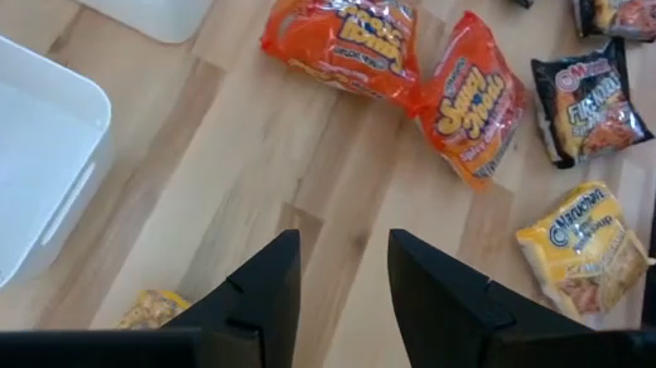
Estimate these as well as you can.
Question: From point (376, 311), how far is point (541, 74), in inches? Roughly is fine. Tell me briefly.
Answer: Approximately 12 in.

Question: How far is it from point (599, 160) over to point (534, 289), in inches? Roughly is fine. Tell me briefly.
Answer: Close to 7 in.

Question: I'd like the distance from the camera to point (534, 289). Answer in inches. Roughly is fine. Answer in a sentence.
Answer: Point (534, 289) sits about 16 in away.

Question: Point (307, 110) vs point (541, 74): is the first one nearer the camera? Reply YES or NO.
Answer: YES.

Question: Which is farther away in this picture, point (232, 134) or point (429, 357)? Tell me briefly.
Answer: Point (232, 134), I'd say.

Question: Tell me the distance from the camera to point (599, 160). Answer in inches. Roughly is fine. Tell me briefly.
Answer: Estimated at 19 in.

